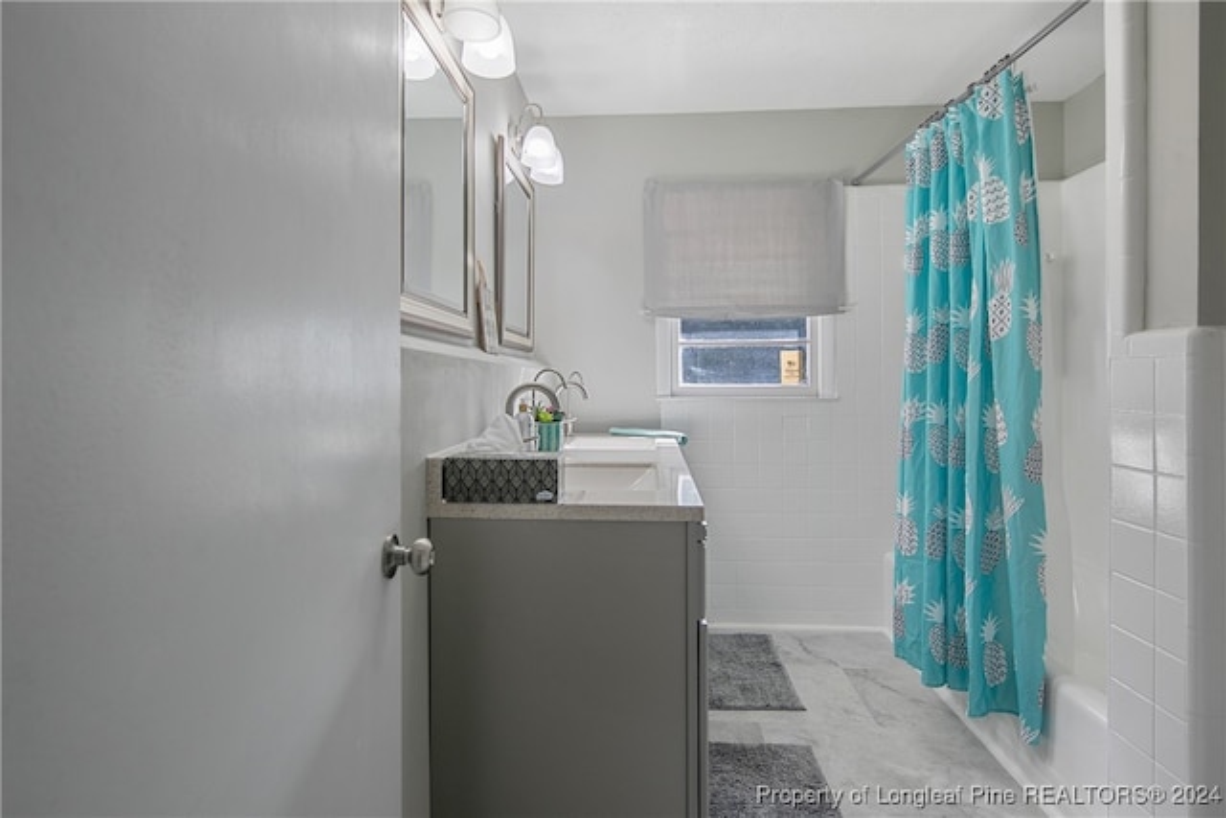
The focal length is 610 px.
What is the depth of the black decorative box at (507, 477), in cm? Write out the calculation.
Endpoints: (441, 480), (558, 480)
True size ≈ 26.5 cm
Apparent size = 558 - 441 = 117 px
Distance from the camera = focal length · true size / apparent size = 610 · 26.5 / 117 = 138.2 cm
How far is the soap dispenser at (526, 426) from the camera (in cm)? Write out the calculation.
Endpoints: (521, 401), (532, 451)
True size ≈ 16.4 cm
Apparent size = √((532 - 521)² + (451 - 401)²) = 51 px
Distance from the camera = focal length · true size / apparent size = 610 · 16.4 / 51 = 196.2 cm
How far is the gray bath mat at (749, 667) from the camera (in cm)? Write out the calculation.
Endpoints: (708, 705), (803, 705)
True size ≈ 37.1 cm
Apparent size = 803 - 708 = 95 px
Distance from the camera = focal length · true size / apparent size = 610 · 37.1 / 95 = 238.2 cm
